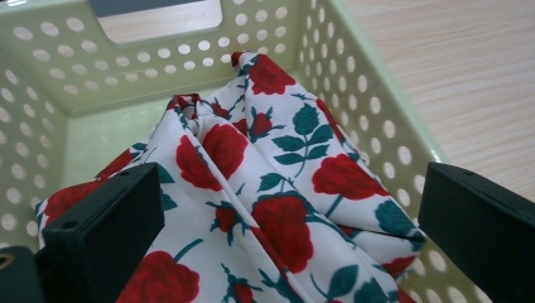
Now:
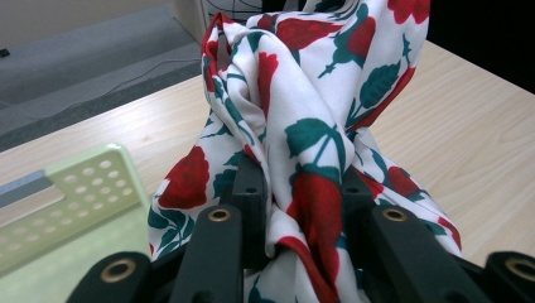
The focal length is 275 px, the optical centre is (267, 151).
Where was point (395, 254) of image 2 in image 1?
on the gripper
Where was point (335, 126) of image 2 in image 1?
moved
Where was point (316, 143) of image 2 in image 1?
moved
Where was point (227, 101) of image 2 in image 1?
moved
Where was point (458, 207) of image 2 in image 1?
out of view
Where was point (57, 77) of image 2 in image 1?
out of view
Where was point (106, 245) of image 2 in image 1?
hidden
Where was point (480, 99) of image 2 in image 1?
out of view
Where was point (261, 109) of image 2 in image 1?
moved
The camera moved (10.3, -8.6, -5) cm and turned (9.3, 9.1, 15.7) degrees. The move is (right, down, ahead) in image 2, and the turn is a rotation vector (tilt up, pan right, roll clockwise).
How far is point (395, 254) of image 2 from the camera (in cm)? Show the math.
In image 1: it moves with the camera, so can't triangulate
Depth ≈ 5.7 cm
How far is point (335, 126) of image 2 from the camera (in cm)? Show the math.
In image 1: it moved, so can't triangulate
Depth ≈ 8.1 cm
